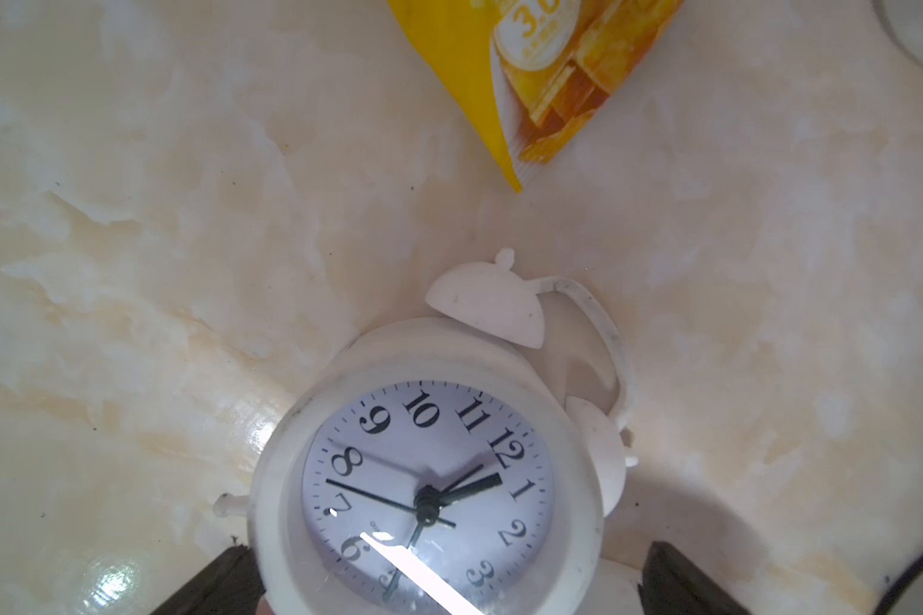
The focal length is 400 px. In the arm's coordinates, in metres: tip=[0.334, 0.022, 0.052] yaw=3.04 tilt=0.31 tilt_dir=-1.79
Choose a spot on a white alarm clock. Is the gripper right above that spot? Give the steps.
White alarm clock: at (433, 496)
Spot straight below the gripper: (443, 547)
Error right in the image ≈ -0.002 m
Error up in the image ≈ 0.013 m
Image right, in the arm's axes = (cos(yaw), sin(yaw)) = (cos(3.04), sin(3.04)) = (-0.995, 0.101)
Image up, in the arm's axes = (-sin(yaw), cos(yaw)) = (-0.101, -0.995)
Move = error right × image right + error up × image up = -0.002 × (-0.995, 0.101) + 0.013 × (-0.101, -0.995) = (0.001, -0.013) m
Goal = tip + move = (0.334, 0.022) + (0.001, -0.013) = (0.335, 0.009) m
Distance to move = √(0.001² + (-0.013)²) = 0.013 m
Lined up (within 0.02 m)? 0.013 < 0.02, so yes
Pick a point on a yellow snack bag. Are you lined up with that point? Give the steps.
Yellow snack bag: at (529, 61)
Spot straight below the gripper: (443, 547)
Error right in the image ≈ 0.020 m
Error up in the image ≈ 0.111 m
Image right, in the arm's axes = (cos(yaw), sin(yaw)) = (cos(3.04), sin(3.04)) = (-0.995, 0.101)
Image up, in the arm's axes = (-sin(yaw), cos(yaw)) = (-0.101, -0.995)
Move = error right × image right + error up × image up = 0.020 × (-0.995, 0.101) + 0.111 × (-0.101, -0.995) = (-0.031, -0.108) m
Goal = tip + move = (0.334, 0.022) + (-0.031, -0.108) = (0.303, -0.086) m
Distance to move = √((-0.031)² + (-0.108)²) = 0.112 m
Lined up (within 0.02 m)? 0.112 ≥ 0.02, so no
